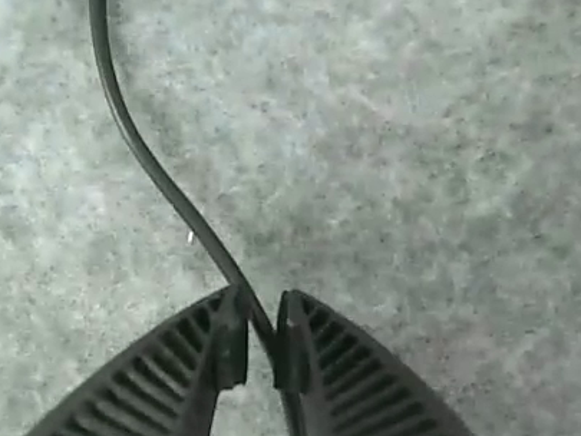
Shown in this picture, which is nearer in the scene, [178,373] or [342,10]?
[178,373]

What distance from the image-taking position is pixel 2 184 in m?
0.15

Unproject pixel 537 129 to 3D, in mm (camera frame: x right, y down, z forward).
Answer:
(49, -18, 131)

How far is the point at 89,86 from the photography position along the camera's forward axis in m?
0.15

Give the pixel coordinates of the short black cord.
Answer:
(131, 132)

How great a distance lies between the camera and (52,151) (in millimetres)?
149

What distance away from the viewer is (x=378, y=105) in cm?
13.7

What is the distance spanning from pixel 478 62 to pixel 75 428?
10.1 cm

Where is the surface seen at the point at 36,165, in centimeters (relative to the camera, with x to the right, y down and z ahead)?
(-5.9, -1.2, 15.0)

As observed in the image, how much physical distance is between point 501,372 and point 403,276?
1.03 inches

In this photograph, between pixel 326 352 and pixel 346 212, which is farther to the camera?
pixel 346 212

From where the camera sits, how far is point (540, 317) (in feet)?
0.43

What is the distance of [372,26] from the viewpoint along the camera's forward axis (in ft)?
0.45

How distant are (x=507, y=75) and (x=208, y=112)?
63 millimetres

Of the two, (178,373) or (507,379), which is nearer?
(178,373)

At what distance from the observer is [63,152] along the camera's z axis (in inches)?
5.85

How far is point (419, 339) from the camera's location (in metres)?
0.13
